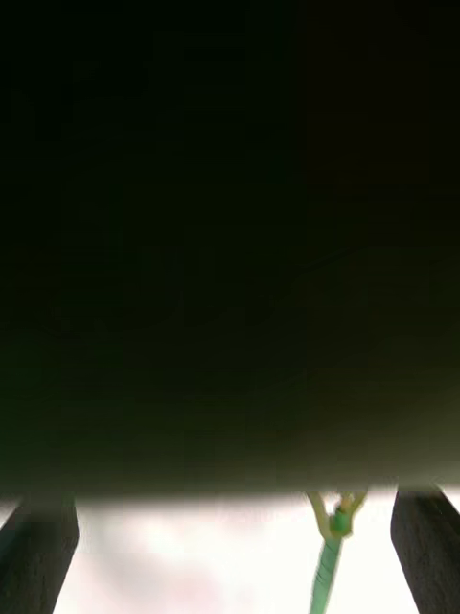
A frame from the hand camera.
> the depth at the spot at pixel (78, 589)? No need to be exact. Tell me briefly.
It's about 0.12 metres away.
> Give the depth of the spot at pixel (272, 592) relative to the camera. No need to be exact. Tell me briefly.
Approximately 0.13 metres.
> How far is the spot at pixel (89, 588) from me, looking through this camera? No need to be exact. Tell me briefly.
Depth: 0.12 metres.
